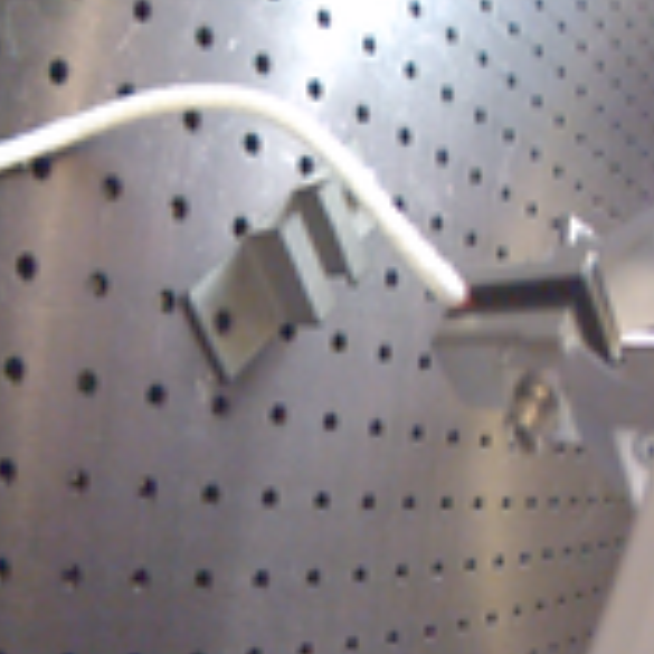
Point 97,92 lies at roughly 17.8 cm from the camera.
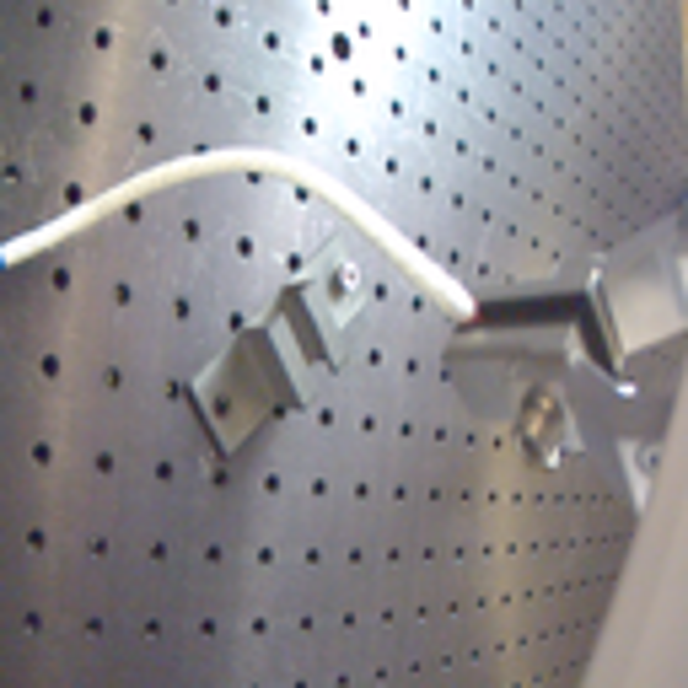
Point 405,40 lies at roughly 28.5 cm from the camera.
